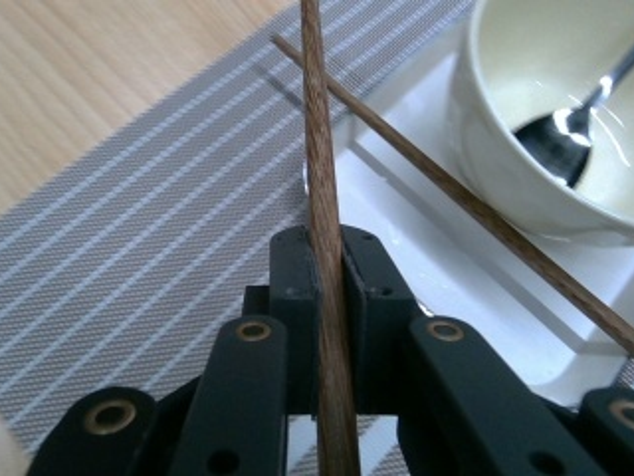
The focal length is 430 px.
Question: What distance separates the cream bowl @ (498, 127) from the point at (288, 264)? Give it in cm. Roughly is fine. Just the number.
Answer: 9

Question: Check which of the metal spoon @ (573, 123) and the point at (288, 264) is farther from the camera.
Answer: metal spoon @ (573, 123)

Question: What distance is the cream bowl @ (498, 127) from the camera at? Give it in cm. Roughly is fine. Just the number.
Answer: 14

